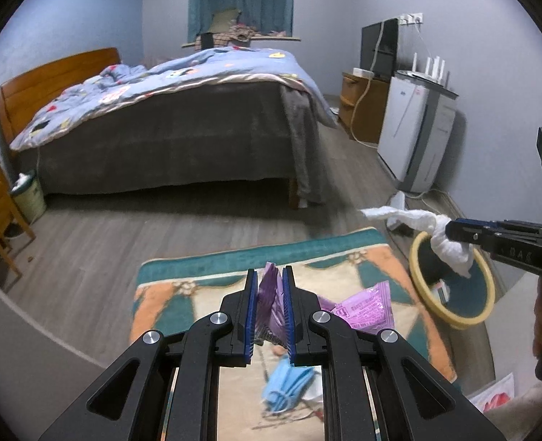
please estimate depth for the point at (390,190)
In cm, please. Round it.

~102 centimetres

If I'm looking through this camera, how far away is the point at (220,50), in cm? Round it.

~145 centimetres

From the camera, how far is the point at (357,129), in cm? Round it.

~145 centimetres

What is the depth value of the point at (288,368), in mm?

~250 millimetres

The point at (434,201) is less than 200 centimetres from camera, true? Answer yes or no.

yes

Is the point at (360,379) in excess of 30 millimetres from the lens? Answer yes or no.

yes

